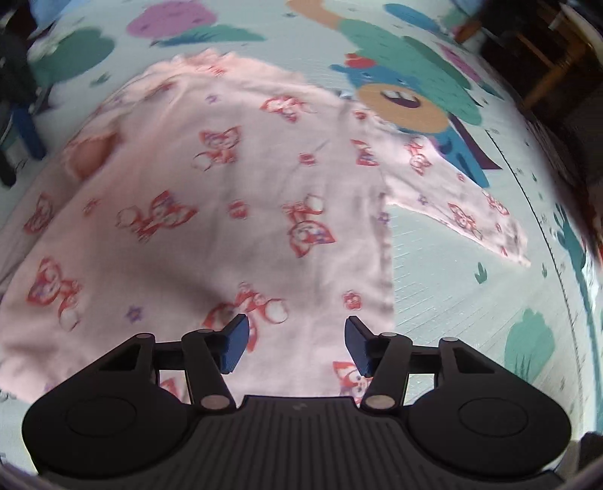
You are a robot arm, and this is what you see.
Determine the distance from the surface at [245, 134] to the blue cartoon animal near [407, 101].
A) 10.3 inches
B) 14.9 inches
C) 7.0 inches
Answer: A
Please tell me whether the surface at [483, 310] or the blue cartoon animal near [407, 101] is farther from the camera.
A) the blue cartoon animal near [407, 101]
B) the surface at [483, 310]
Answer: A
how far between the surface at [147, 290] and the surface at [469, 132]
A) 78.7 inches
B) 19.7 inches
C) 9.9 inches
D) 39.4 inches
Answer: B
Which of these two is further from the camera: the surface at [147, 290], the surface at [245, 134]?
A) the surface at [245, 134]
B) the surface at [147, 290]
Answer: A
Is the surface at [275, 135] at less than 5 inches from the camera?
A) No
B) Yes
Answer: A
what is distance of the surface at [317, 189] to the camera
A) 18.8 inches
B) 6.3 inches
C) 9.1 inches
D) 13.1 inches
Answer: C
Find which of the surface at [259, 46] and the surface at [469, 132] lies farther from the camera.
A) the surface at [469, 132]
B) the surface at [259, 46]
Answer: A
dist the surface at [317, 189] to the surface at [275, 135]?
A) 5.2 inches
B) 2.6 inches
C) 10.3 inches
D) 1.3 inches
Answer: B
